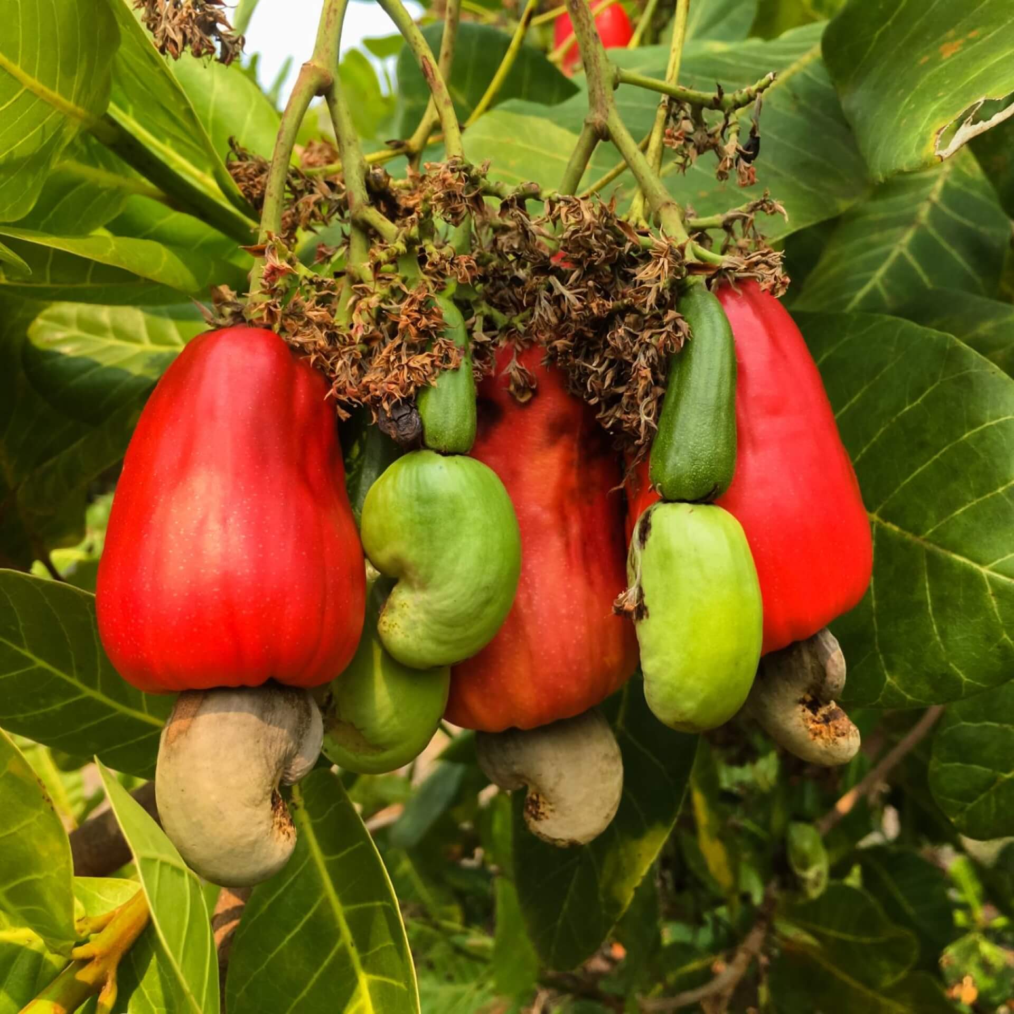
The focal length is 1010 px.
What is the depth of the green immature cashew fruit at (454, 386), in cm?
18.4
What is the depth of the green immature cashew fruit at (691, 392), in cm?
18.3
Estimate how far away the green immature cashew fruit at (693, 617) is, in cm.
17.2
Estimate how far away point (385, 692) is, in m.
0.20
